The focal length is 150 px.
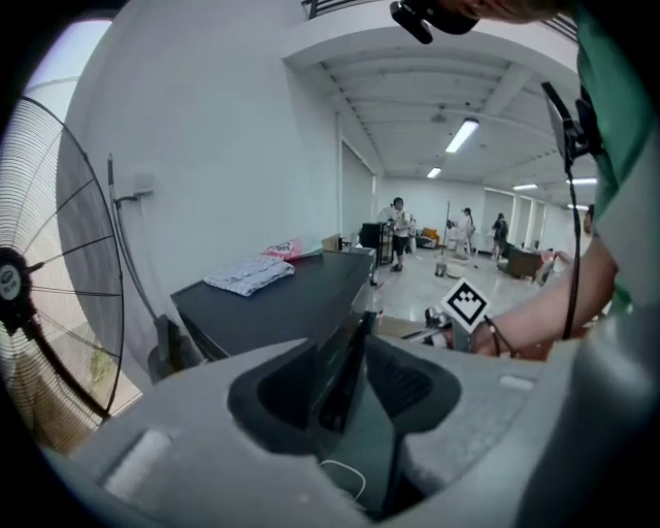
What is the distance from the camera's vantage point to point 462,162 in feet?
9.690

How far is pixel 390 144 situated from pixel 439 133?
113.5 cm

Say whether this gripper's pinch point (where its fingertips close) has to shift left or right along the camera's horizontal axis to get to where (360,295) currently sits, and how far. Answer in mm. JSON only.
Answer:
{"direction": "right", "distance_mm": 55}

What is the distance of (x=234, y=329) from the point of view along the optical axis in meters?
0.252

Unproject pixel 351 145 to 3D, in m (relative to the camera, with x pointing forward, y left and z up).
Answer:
(2.500, -0.272, 2.122)

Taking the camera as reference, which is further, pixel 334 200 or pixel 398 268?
pixel 398 268

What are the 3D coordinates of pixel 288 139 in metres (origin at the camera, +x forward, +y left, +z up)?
(1.014, 0.378, 0.948)

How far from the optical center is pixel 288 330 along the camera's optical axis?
26.1 cm

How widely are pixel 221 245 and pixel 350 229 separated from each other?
104.38 inches

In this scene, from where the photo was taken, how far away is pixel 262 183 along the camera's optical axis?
0.898 m

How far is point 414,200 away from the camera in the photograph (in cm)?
459.7

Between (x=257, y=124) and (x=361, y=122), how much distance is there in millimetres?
2312

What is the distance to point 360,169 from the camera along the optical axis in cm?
333.6

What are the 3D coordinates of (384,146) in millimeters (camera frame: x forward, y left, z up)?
(3096, -1117, 2661)

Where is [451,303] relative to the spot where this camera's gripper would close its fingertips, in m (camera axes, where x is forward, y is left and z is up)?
(0.093, -0.168, -0.014)

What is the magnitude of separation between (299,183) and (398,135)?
8.845 feet

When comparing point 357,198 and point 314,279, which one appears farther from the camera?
point 357,198

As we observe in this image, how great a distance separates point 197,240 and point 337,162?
74.60 inches

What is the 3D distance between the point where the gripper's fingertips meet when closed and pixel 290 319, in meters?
0.216

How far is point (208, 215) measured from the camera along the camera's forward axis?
0.626 meters

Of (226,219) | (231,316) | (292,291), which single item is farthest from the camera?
(226,219)

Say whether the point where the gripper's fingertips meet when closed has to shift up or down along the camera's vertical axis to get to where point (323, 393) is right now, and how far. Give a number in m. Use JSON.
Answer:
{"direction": "down", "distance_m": 0.207}

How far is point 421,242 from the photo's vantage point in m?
4.840

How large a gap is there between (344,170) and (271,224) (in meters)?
2.076

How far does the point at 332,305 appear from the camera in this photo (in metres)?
0.332

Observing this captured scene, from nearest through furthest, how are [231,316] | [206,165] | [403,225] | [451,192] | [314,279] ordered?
1. [231,316]
2. [314,279]
3. [206,165]
4. [403,225]
5. [451,192]

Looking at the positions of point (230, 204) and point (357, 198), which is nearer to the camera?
point (230, 204)
